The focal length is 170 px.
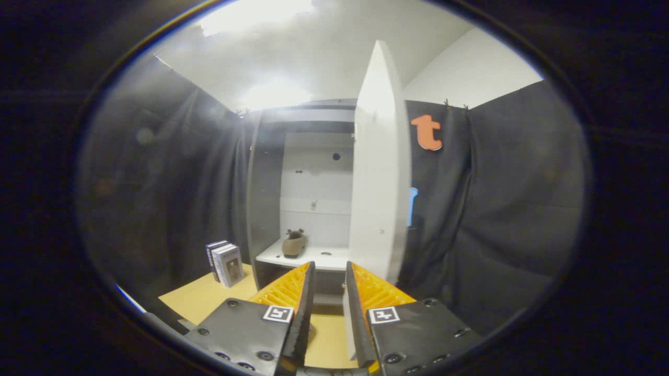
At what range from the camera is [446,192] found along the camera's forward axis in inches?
33.75

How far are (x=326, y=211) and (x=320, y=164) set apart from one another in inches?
10.07

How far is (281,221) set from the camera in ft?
2.586

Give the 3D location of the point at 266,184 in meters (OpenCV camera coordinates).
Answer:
(-0.272, -0.044, 0.600)

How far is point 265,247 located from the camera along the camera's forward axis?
0.593 metres

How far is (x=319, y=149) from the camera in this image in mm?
776

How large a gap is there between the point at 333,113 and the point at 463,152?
31.45 inches

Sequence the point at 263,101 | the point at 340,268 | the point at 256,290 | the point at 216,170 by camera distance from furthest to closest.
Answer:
the point at 263,101
the point at 216,170
the point at 256,290
the point at 340,268

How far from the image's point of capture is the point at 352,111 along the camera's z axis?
0.602 metres

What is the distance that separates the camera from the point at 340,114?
1.981 feet

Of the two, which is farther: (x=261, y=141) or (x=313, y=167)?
(x=313, y=167)

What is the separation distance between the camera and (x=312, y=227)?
796mm

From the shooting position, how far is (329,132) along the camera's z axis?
765mm

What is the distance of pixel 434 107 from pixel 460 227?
35.79 inches

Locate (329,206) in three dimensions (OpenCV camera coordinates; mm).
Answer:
(-46, 62, 791)

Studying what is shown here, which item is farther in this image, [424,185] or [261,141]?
[424,185]

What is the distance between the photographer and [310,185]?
784 millimetres

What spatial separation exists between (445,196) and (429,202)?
0.108 metres

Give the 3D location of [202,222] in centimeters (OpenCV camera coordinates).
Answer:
(-81.5, 19.0, 76.2)

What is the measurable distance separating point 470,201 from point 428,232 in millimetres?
338

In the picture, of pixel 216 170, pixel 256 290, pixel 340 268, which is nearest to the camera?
pixel 340 268

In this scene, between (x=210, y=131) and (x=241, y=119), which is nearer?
(x=210, y=131)

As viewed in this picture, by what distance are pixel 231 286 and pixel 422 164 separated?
4.269ft
